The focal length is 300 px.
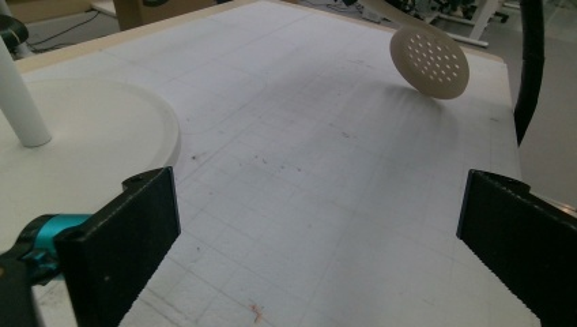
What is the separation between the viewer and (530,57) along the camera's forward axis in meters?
0.334

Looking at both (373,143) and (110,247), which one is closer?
(110,247)

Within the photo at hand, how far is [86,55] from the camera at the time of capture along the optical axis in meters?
0.368

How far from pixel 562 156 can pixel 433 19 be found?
216.4 cm

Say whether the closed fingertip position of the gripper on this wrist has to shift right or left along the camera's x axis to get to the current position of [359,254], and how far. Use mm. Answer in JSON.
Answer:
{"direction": "right", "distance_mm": 36}

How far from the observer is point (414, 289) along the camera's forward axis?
0.572 feet

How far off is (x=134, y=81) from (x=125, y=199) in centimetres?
31.0

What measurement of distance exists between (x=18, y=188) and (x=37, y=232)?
6.27 inches

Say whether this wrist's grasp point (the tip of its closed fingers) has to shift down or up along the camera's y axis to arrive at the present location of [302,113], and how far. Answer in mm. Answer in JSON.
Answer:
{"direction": "up", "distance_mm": 58}

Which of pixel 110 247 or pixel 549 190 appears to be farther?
pixel 549 190

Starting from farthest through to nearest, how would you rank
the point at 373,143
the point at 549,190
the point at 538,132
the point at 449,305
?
the point at 538,132
the point at 549,190
the point at 373,143
the point at 449,305

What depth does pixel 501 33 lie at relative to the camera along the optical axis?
302.3cm

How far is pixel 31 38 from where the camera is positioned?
183.7 cm

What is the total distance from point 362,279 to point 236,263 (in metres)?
0.076

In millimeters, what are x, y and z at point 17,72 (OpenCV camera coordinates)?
(-185, -61, 201)

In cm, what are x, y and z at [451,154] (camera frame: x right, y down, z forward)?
(15.9, -0.7, 28.5)

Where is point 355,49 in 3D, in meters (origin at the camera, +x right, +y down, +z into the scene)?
(0.112, -0.184, 0.481)

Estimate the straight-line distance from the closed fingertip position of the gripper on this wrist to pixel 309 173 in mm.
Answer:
130

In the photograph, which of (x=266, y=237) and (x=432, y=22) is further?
(x=432, y=22)

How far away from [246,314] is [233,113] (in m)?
0.197

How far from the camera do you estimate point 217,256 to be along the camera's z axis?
0.178m

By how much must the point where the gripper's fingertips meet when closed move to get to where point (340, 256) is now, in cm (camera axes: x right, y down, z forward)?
(2.3, 5.3, 7.4)

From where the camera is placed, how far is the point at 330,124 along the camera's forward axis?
0.987 feet

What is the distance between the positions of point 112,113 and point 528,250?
29.3 cm

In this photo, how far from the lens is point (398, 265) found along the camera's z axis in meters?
0.186

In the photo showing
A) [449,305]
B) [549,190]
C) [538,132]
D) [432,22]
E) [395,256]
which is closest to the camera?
[449,305]

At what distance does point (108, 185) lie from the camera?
0.644 ft
